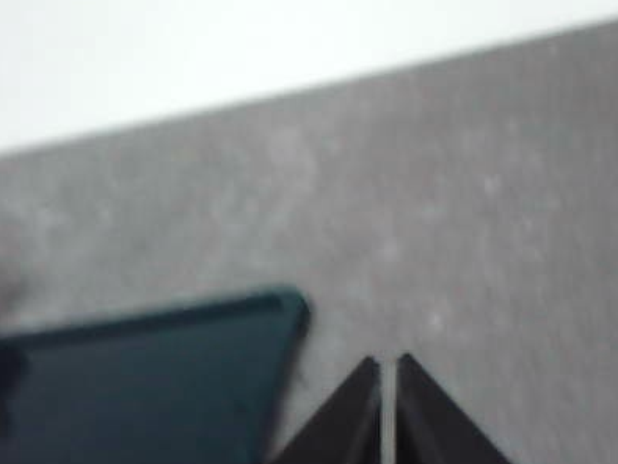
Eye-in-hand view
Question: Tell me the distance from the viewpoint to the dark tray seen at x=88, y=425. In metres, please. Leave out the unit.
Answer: 0.39

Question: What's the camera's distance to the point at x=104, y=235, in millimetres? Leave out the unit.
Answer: 596

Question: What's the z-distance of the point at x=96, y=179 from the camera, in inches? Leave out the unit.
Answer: 28

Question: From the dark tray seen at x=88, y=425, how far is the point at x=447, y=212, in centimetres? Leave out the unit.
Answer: 24

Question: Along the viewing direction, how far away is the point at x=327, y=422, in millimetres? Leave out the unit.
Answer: 97

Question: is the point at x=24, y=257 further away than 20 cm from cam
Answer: Yes

